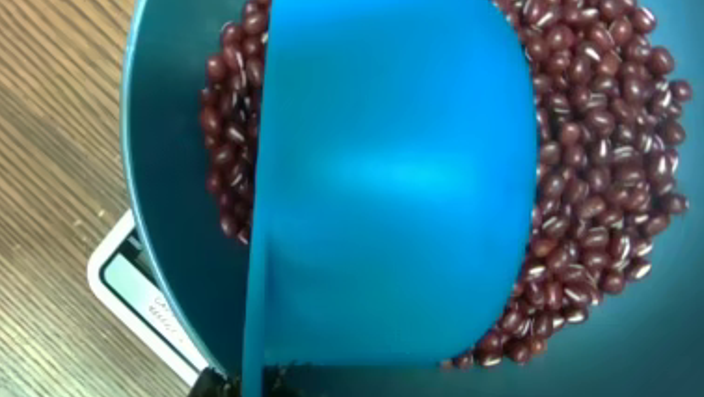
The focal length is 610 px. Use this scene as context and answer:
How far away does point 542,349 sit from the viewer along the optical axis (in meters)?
0.178

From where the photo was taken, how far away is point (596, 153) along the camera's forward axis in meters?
0.182

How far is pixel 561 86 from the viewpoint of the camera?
17.9cm

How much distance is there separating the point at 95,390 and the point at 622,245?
0.194 metres

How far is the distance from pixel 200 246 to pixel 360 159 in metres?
0.058

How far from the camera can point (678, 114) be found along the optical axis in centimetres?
18.3

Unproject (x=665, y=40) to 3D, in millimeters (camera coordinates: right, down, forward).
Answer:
(87, -45, 182)

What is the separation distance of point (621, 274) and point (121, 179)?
17.2cm

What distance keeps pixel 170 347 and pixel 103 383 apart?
0.040m

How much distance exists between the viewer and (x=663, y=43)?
182mm

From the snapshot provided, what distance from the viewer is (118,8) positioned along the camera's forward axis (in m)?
0.222

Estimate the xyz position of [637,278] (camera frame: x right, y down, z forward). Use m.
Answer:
(0.078, 0.022, 0.182)

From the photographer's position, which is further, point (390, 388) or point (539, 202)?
point (539, 202)

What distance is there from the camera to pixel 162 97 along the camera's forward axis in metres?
0.140

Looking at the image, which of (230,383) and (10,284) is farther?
(10,284)

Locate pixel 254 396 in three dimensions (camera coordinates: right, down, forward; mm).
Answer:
(-13, 25, 77)

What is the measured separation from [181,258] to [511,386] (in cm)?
9.5

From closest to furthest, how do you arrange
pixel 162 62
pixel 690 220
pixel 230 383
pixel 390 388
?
pixel 230 383, pixel 162 62, pixel 390 388, pixel 690 220

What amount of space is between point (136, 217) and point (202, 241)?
0.024 metres

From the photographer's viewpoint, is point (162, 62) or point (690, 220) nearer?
point (162, 62)

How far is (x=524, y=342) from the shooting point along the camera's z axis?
0.178 meters

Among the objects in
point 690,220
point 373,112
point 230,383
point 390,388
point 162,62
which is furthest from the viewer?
point 690,220

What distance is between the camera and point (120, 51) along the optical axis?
22.3 cm
